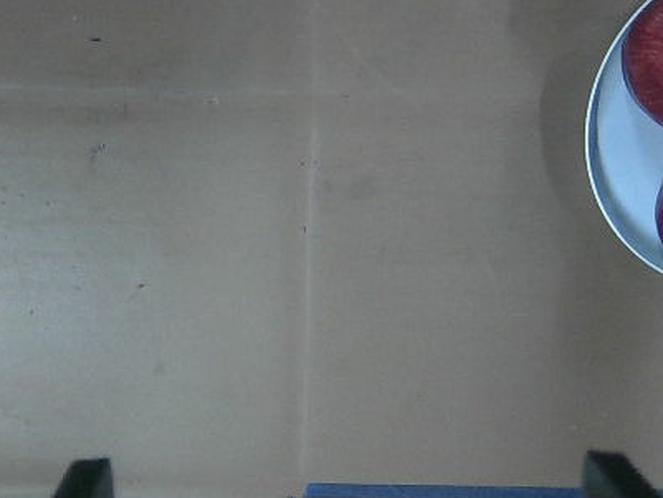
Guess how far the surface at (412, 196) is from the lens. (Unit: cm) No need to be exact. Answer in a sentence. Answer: The surface at (412, 196) lies at roughly 44 centimeters from the camera.
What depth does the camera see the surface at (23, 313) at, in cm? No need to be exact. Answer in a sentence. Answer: In camera coordinates, the surface at (23, 313) has a depth of 44 centimeters.
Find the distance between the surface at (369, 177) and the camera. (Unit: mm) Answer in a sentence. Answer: Looking through the camera, the surface at (369, 177) is about 432 millimeters away.
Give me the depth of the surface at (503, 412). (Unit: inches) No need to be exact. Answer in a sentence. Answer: Seen from the camera, the surface at (503, 412) lies at a depth of 19 inches.
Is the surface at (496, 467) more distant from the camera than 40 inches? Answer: no
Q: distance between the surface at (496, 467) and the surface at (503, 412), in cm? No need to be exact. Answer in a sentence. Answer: A string stretched from the surface at (496, 467) to the surface at (503, 412) would measure 4 centimeters.
